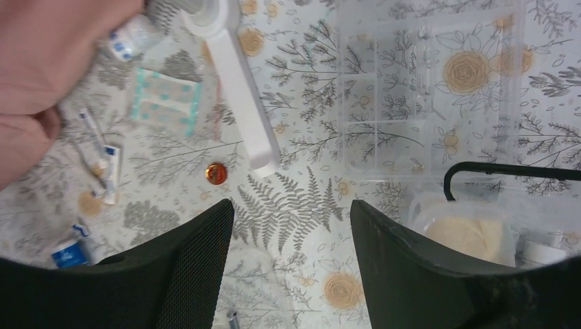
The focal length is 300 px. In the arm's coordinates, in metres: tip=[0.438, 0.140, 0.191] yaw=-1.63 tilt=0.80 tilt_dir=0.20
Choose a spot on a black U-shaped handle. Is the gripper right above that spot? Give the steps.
Black U-shaped handle: pixel (477, 167)
Going straight down, the gripper lands at: (335, 166)
Gap right in the picture ~ 0.117 m
Gap up in the picture ~ 0.010 m
Picture right, in the arm's axes = (cos(yaw), sin(yaw)) = (cos(-1.63), sin(-1.63)) = (-0.059, -0.998)
Picture up, in the arm's axes = (-sin(yaw), cos(yaw)) = (0.998, -0.059)
Move = gap right * picture right + gap up * picture up = 0.117 * (-0.059, -0.998) + 0.010 * (0.998, -0.059) = (0.003, -0.117) m
Target = tip + move = (0.438, 0.140) + (0.003, -0.117) = (0.441, 0.023) m
Length of the move = sqrt(0.003**2 + (-0.117)**2) = 0.117 m
Lined up (within 0.02 m)? 0.117 >= 0.02, so no
